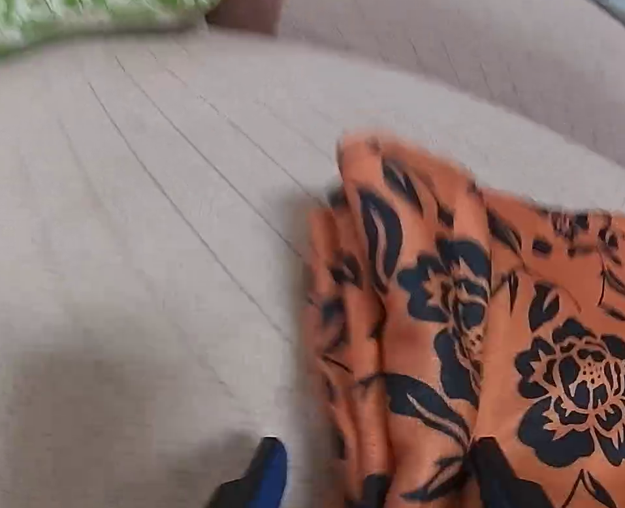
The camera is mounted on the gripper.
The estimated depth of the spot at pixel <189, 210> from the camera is 19.1 cm.
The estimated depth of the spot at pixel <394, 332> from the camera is 11.2 cm.
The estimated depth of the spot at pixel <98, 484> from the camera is 10.1 cm.
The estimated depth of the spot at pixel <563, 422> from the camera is 11.5 cm.
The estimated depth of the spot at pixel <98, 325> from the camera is 14.1 cm.
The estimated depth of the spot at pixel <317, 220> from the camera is 16.1 cm.
